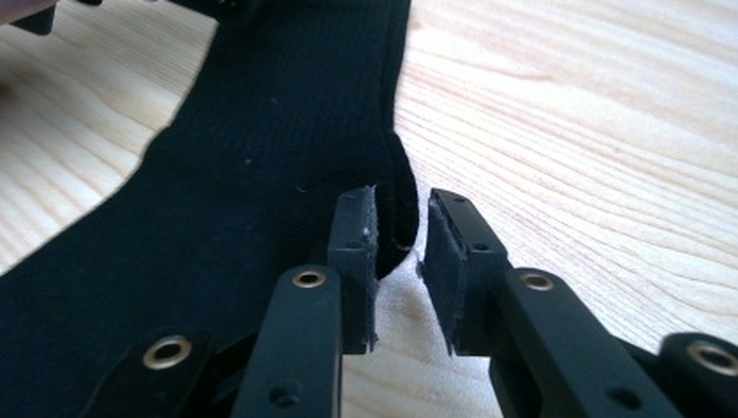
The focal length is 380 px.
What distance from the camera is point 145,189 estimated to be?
0.122 meters

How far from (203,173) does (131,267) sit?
0.038m

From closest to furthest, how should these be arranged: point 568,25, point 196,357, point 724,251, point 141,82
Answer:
point 196,357 → point 724,251 → point 141,82 → point 568,25

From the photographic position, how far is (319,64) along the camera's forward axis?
166 millimetres

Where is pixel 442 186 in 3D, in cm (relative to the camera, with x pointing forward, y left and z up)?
(13.9, -2.7, 0.8)

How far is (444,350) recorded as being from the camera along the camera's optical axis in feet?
0.369

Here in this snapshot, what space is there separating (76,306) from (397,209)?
9.0 cm

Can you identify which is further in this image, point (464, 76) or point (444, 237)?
point (464, 76)

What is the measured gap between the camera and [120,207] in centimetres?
11.9

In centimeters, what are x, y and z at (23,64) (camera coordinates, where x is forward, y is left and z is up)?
(16.4, 14.8, 6.2)

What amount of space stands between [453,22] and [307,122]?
0.094 meters

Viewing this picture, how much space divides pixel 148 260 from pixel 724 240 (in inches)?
7.32

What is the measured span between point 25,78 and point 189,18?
7.2cm

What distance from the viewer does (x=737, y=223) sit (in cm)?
13.5

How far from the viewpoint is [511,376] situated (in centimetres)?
6.8

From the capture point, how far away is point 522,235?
0.131 metres

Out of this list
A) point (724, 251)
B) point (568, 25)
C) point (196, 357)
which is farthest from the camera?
point (568, 25)

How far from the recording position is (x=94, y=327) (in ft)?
0.310

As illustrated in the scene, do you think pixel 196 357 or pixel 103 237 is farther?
pixel 103 237

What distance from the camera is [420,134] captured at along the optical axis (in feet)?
0.494

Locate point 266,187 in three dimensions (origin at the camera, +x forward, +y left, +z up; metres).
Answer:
(0.124, 0.033, 0.007)

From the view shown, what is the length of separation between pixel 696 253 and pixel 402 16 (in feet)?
0.500
